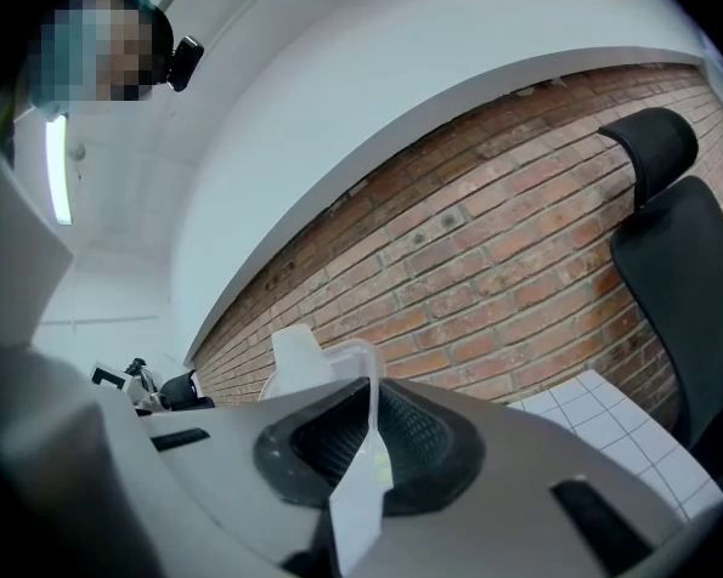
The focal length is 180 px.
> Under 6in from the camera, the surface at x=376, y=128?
no
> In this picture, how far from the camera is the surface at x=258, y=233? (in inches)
22.4
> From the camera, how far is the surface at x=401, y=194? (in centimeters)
46.2
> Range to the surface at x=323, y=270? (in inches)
23.7
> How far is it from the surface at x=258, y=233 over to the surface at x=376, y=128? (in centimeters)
47.7
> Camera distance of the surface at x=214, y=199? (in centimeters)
79.1
